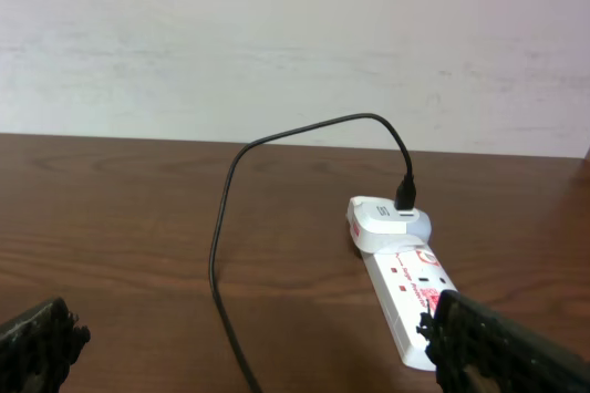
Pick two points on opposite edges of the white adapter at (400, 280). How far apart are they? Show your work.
True span ≈ 6.6 cm
Opposite edges: (376, 290), (441, 264)
Apparent span = √((441 − 376)² + (290 − 264)²) = 70 px
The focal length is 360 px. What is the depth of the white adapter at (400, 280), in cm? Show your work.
Distance from the camera = focal length × true span / apparent span = 360 × 6.6 / 70 = 33.9 cm
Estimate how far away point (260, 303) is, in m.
0.314
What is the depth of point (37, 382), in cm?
7.5
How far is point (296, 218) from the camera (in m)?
0.425
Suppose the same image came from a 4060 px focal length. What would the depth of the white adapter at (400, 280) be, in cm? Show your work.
Distance from the camera = focal length × true span / apparent span = 4060 × 6.6 / 70 = 382.8 cm
